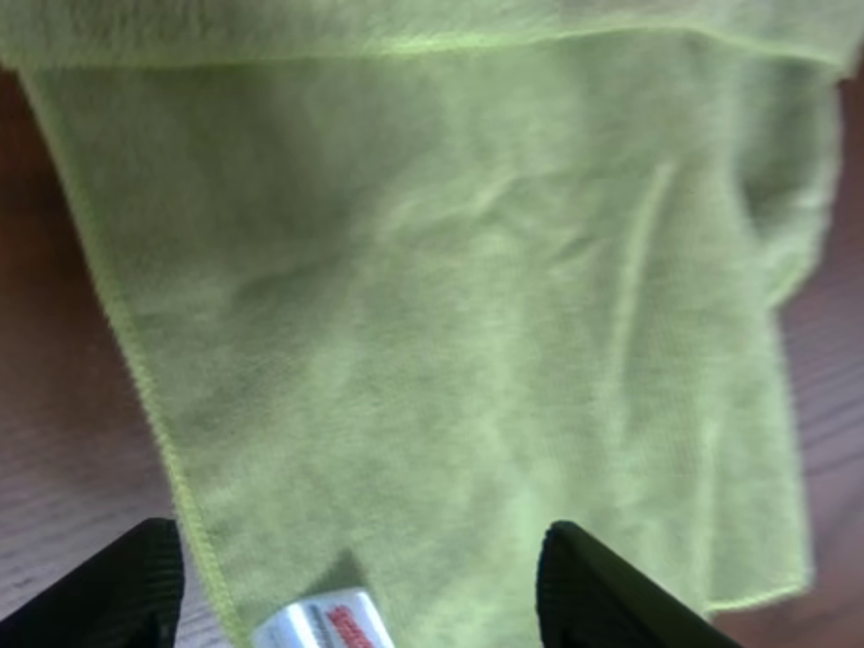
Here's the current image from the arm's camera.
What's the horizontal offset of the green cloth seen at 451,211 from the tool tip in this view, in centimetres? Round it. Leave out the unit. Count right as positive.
+3

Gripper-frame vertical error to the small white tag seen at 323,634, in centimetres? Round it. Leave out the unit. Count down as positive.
+8

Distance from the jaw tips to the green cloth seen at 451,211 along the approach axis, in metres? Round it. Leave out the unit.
0.10

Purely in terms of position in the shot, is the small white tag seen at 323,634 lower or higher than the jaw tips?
lower

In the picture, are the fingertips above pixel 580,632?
yes

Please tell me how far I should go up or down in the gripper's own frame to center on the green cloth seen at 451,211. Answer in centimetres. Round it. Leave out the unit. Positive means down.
-3

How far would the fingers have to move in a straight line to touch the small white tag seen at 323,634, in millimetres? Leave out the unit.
91

